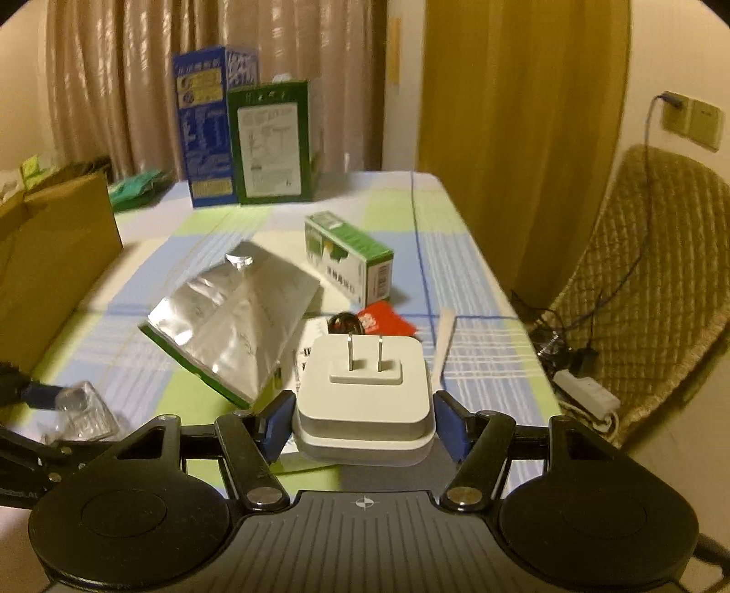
Q: Distance from camera: which is greater, the green wrapper seen at x=137, y=189 or the red packet seen at x=386, y=322?
A: That's the green wrapper.
Q: Is the white charger seen at x=365, y=397 more in the foreground than the quilted chair seen at x=653, y=274? (Y/N)
A: Y.
Q: What is the depth separation between point x=517, y=466 and point x=483, y=77, the farther of the two? Measure in cm.
A: Looks like 34.1 cm.
